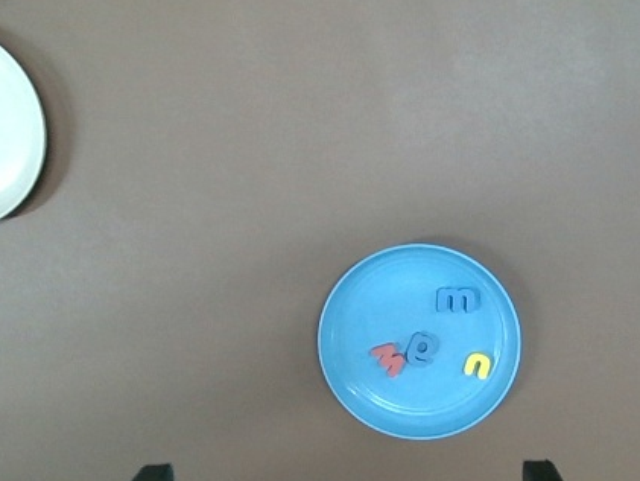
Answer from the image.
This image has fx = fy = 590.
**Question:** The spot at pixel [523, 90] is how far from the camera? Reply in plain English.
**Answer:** The depth of the spot at pixel [523, 90] is 54.0 cm.

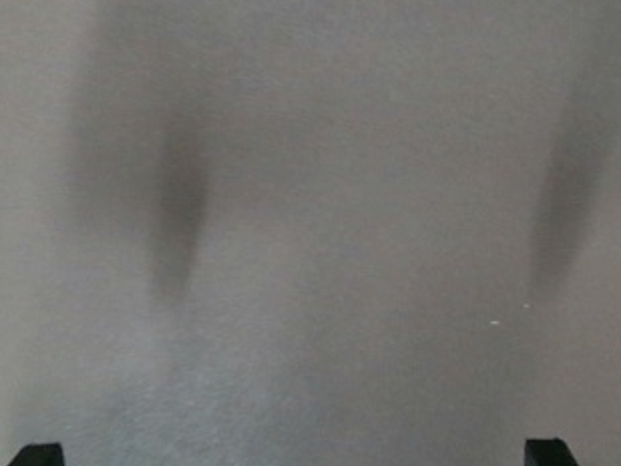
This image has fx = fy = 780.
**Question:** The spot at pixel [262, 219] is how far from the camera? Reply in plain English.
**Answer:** The depth of the spot at pixel [262, 219] is 19.3 cm.

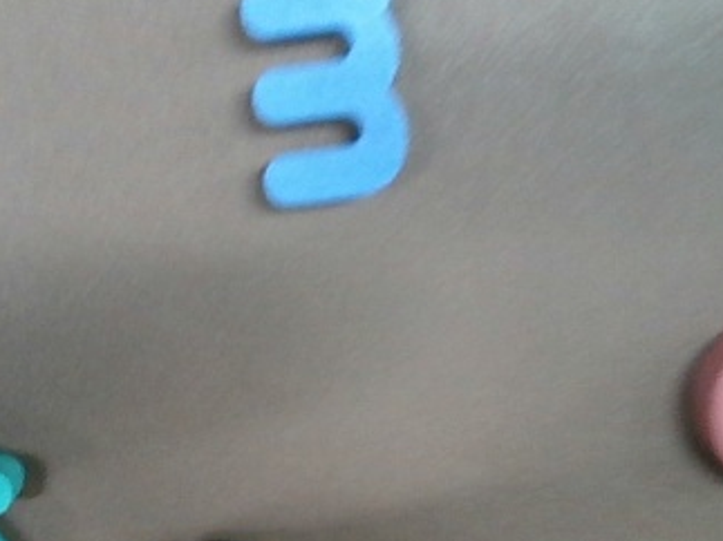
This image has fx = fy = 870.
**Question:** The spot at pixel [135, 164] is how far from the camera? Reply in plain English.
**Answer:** The depth of the spot at pixel [135, 164] is 15.1 cm.

